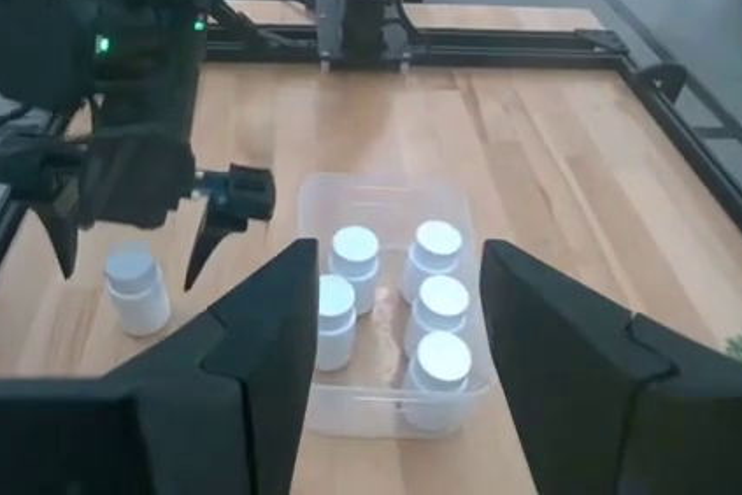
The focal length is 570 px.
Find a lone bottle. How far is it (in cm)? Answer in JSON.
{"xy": [134, 290], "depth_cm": 41.6}
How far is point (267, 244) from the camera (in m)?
0.530
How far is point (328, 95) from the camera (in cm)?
71.8
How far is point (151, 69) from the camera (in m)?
0.316
